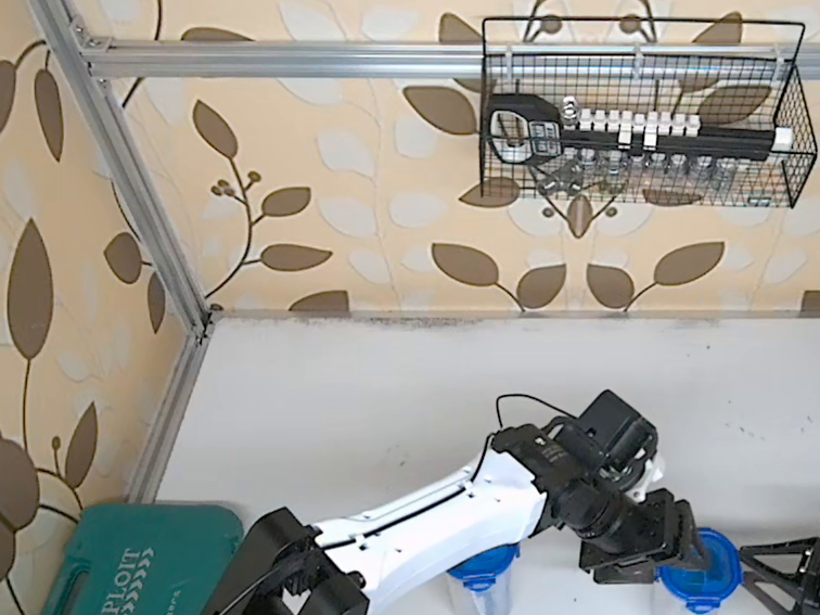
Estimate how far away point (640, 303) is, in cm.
124.7
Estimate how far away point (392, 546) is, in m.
0.52
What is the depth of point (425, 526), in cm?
54.0
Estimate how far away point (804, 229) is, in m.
1.14
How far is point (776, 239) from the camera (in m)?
1.15
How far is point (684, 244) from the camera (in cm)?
116.0
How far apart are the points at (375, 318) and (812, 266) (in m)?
0.66
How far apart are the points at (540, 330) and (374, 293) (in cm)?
26.3
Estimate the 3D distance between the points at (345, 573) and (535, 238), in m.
0.76
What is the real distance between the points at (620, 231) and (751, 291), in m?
0.24
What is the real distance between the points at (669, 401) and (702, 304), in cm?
19.9
